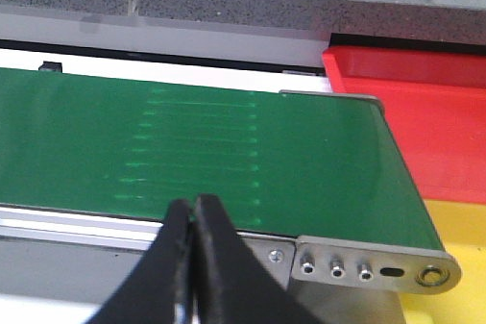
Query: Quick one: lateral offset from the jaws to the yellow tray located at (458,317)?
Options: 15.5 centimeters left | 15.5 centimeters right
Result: 15.5 centimeters right
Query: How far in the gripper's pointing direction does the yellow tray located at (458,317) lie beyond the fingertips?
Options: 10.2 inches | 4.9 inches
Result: 4.9 inches
